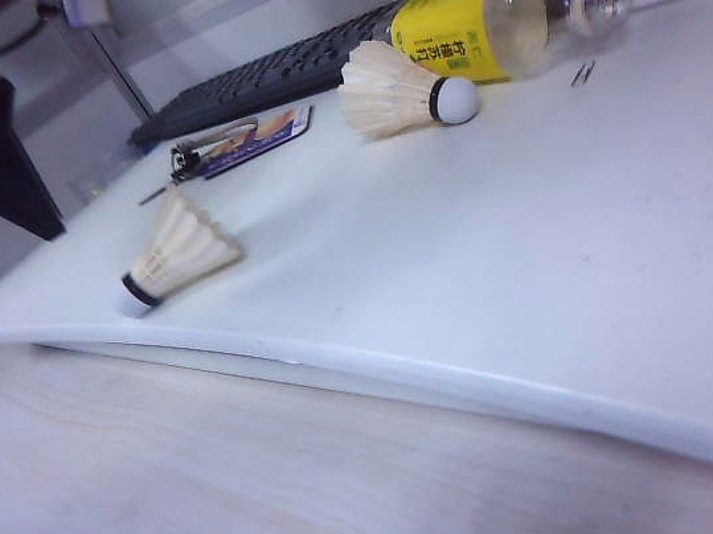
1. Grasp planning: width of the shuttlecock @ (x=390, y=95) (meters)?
0.047 m
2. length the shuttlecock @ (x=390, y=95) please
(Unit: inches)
3.1 in
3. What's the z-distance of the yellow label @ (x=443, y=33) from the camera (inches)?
15.3 in
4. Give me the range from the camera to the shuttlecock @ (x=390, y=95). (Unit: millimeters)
385 mm
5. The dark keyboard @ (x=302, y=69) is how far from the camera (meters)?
0.580 m
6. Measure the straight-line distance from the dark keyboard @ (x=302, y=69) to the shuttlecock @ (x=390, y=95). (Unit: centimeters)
22.7 cm
